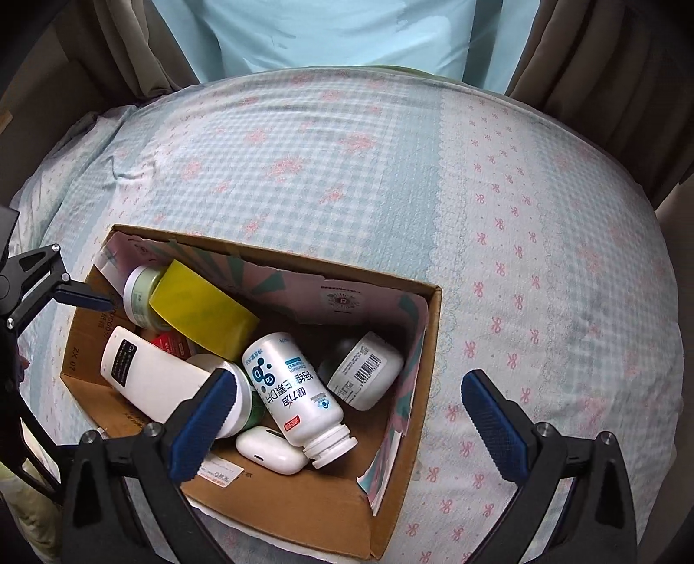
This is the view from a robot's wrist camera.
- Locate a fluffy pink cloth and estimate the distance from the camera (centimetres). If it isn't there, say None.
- None
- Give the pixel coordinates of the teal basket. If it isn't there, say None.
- None
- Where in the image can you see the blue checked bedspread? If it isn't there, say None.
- (521, 217)
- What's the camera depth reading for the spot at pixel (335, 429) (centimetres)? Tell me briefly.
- From where the picture was taken, the spot at pixel (335, 429) is about 17.0 cm away.
